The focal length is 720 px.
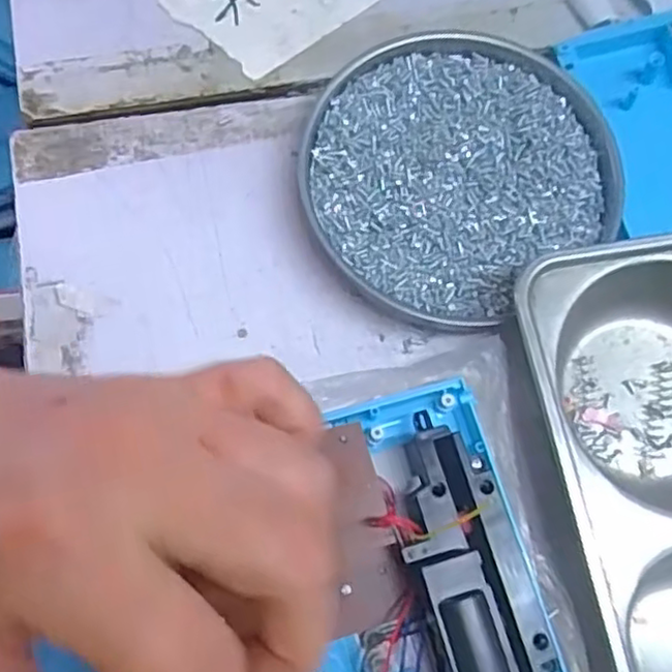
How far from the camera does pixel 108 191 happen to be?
32.2cm

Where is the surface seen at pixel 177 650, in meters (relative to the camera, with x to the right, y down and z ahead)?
(-0.031, 0.062, 0.141)

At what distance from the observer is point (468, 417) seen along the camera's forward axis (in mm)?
261

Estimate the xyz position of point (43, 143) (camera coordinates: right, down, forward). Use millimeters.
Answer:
(-133, -88, 327)

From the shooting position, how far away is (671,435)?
0.297 m

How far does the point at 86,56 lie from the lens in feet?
1.089

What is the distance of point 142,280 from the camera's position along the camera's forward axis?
12.24 inches

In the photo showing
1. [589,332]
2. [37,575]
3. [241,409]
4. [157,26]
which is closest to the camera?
[37,575]

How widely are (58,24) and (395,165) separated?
0.569 feet

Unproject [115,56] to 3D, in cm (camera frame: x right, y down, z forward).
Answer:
(-10.2, -13.0, 33.2)

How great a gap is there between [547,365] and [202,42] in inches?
8.58

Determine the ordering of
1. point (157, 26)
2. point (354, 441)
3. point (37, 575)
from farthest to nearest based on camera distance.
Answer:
point (157, 26)
point (354, 441)
point (37, 575)

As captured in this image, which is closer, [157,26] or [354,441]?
[354,441]

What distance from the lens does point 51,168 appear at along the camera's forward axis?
0.323m

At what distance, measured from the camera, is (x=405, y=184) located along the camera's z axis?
319 mm

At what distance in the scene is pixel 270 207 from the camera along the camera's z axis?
1.059 ft

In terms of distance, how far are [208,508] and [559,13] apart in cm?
31.3

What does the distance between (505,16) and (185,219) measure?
18.6 cm

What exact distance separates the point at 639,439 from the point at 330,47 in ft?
0.742

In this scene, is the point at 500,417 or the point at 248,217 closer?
the point at 500,417

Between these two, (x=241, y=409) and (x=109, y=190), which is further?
(x=109, y=190)

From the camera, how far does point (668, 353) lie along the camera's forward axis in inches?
12.09

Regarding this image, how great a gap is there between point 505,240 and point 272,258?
0.102 meters
